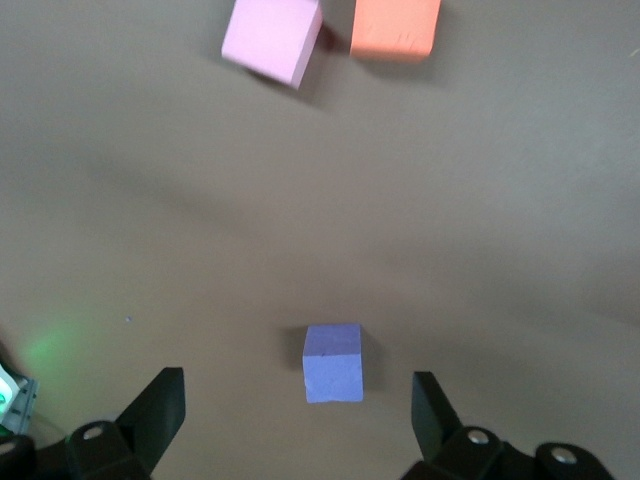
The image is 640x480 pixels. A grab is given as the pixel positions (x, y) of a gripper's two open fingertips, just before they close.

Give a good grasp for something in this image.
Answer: [[298, 362], [371, 361]]

